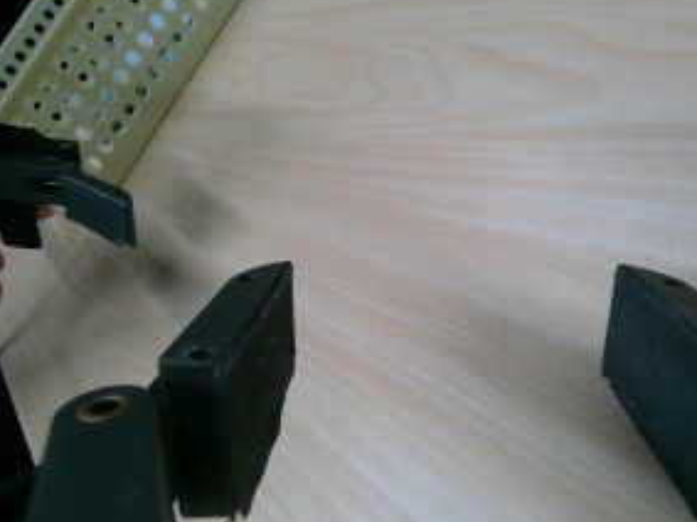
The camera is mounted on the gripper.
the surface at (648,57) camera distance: 6 inches
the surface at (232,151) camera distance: 12 inches
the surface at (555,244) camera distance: 6 inches
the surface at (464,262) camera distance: 6 inches
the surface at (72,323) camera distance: 14 inches
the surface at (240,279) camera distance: 4 inches
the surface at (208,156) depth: 13 inches
